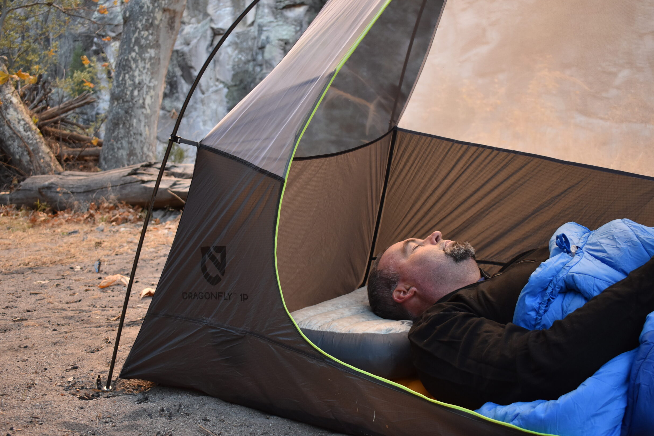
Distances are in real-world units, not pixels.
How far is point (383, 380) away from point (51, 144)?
6885mm

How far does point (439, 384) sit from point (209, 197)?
3.36 ft

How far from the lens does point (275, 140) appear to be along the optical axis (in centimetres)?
181

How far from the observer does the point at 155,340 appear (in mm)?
1908

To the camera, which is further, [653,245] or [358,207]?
[358,207]

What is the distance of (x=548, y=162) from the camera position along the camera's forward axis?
8.72 ft

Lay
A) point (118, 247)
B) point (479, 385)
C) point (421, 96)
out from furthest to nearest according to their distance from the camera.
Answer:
point (118, 247) > point (421, 96) > point (479, 385)

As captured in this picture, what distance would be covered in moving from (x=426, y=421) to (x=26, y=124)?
21.4 ft

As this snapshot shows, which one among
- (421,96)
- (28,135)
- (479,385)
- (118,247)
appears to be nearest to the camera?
(479,385)

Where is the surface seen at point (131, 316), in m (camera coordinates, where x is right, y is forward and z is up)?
(-1.06, 2.74, -0.53)

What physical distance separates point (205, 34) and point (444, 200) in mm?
11729

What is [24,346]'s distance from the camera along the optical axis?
2226 mm

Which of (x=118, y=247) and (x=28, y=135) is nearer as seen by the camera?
(x=118, y=247)

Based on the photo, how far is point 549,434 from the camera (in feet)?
4.15

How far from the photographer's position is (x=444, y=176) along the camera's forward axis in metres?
2.86

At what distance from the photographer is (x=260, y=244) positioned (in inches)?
67.8

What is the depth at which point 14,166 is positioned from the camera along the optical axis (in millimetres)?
6330

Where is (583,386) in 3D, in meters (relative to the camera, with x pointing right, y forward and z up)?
(0.66, 1.29, -0.43)

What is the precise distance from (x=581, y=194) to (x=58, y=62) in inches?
574

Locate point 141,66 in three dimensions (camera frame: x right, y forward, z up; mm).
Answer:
(-2383, 6538, 1953)

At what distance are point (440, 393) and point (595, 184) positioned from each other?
5.25ft

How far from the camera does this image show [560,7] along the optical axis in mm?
2602

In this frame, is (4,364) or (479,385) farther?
(4,364)
